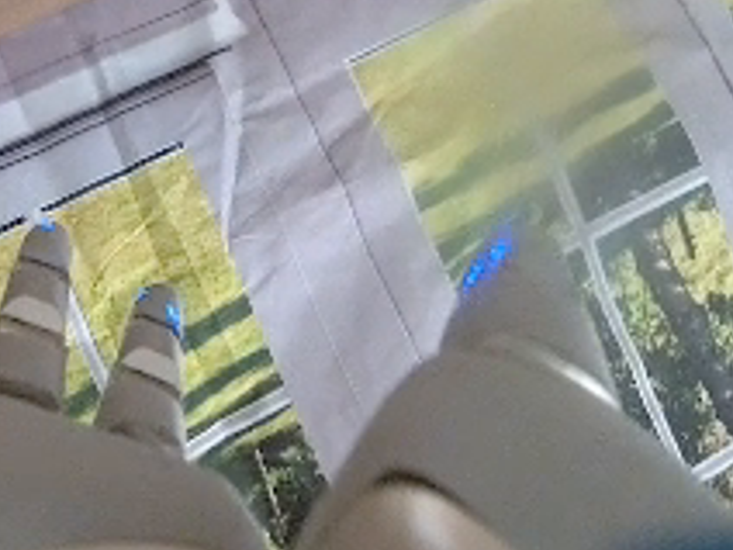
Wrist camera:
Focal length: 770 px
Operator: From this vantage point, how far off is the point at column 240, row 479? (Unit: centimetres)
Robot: Roughly 58.6 cm
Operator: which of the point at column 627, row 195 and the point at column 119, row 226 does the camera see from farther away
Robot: The point at column 627, row 195
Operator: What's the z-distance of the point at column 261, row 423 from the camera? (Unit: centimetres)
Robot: Roughly 59.3 cm
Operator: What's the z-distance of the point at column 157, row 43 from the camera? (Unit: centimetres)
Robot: Roughly 57.3 cm
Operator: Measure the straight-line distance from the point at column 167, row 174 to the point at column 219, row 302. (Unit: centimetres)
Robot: Roughly 9.8 cm
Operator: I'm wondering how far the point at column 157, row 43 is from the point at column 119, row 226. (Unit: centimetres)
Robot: Roughly 13.8 cm
